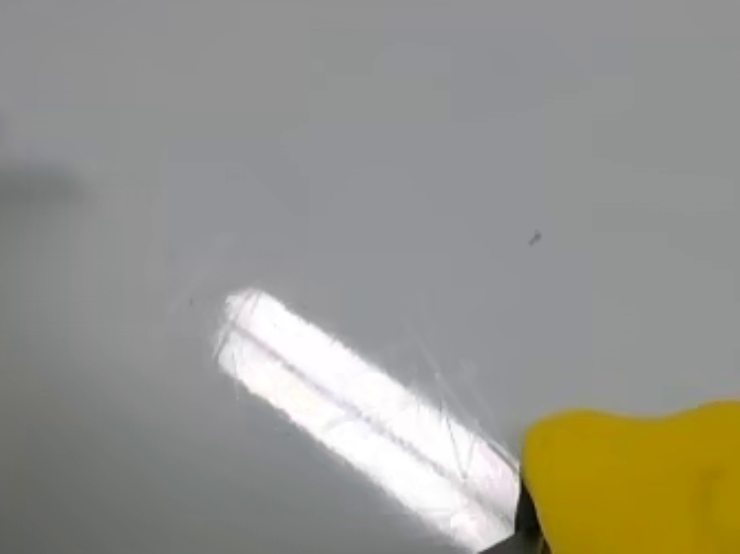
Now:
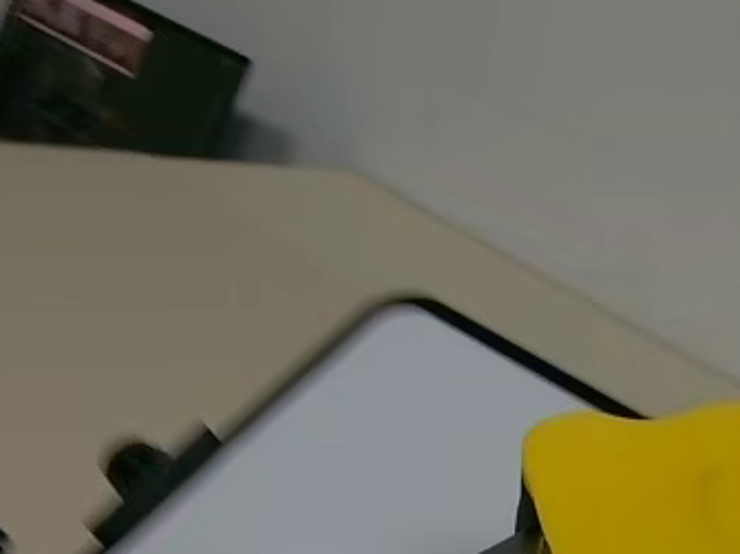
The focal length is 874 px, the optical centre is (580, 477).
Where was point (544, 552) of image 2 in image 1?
on the gripper
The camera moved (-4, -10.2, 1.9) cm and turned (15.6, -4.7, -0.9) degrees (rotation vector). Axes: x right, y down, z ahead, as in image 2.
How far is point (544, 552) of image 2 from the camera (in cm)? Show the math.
Same point in image 1: it moves with the camera, so can't triangulate
Depth by eye ≈ 9.6 cm
